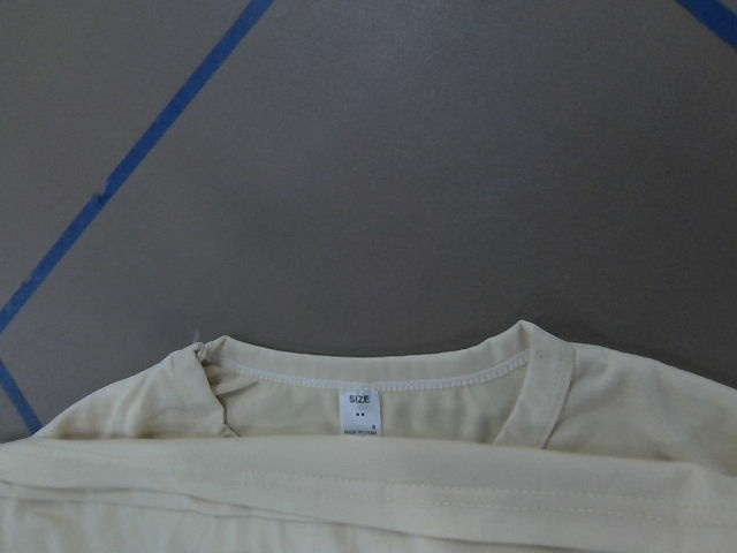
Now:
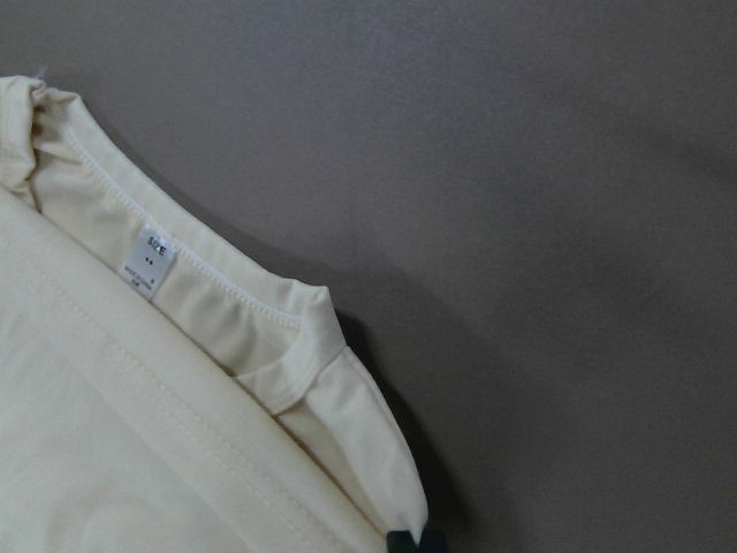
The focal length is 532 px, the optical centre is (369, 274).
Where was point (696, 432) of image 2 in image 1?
out of view
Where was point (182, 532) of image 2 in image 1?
out of view
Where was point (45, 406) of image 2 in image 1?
out of view
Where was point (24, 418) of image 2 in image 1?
out of view
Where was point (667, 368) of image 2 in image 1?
out of view
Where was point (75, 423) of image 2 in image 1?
out of view
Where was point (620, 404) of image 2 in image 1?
out of view
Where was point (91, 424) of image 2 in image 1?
out of view
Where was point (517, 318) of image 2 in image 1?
out of view
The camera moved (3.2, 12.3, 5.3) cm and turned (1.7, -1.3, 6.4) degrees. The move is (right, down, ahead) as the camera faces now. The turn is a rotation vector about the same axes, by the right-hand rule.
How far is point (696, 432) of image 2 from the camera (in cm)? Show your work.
Match in image 1: out of view, so can't triangulate
Estimated depth ≈ 15.5 cm
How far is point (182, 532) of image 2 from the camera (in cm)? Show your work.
Match in image 1: out of view, so can't triangulate
Estimated depth ≈ 20.2 cm
